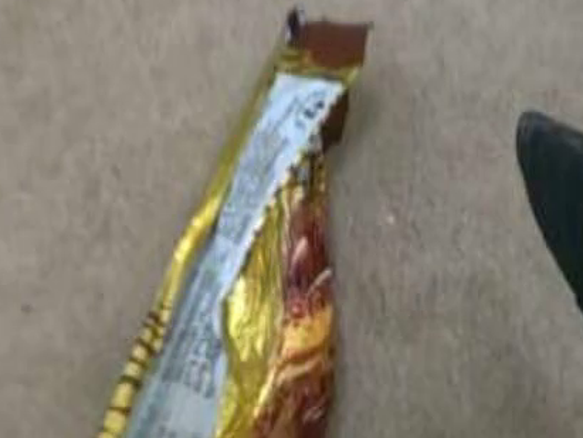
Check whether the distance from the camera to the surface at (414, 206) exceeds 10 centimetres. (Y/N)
Y
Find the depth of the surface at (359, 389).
23.4 centimetres
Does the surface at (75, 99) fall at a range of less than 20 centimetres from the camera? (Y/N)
N
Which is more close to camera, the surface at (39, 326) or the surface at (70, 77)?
the surface at (39, 326)
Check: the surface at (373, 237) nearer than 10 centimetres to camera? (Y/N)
N
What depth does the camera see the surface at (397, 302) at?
24.7 centimetres
